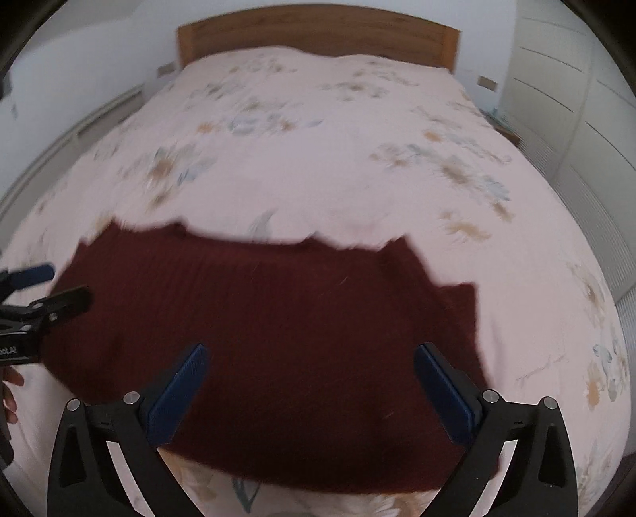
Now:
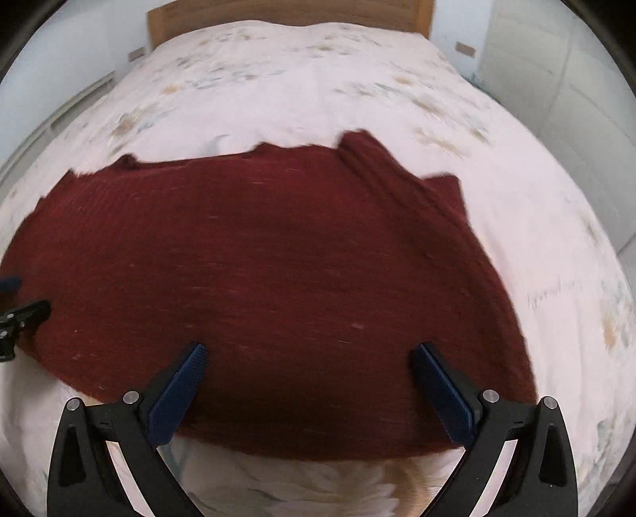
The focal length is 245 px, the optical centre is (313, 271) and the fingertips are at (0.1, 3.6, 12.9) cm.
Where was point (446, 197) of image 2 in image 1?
[462, 314]
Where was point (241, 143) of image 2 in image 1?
[289, 224]
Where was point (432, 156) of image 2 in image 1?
[456, 251]
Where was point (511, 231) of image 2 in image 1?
[513, 321]
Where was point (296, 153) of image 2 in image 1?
[342, 253]
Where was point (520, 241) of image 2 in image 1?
[518, 331]
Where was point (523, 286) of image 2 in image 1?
[513, 372]
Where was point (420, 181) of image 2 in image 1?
[443, 294]
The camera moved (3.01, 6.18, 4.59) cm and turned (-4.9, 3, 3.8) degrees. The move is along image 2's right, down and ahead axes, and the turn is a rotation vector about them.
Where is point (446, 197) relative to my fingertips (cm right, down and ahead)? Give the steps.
Match in image 1: (462, 314)
Lens distortion: too large to triangulate
Depth by eye ≈ 15.7 cm
Right of the camera ≈ 9.9 cm
Down from the camera ≈ -5.5 cm
From the fingertips = (right, down, depth) - fingertips = (9.9, -5.5, 15.7) - (0.1, 3.6, 12.9) = (9.8, -9.1, 2.8) cm
If I closed now, would that point be between the fingertips? no
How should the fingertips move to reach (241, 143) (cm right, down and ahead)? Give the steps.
Match in image 1: (289, 224)
Lens distortion: too large to triangulate
Depth by eye ≈ 22.5 cm
Right of the camera ≈ -7.6 cm
Down from the camera ≈ -13.4 cm
From the fingertips = (right, down, depth) - fingertips = (-7.6, -13.4, 22.5) - (0.1, 3.6, 12.9) = (-7.7, -17.0, 9.6) cm
If I closed now, would that point be between the fingertips? no
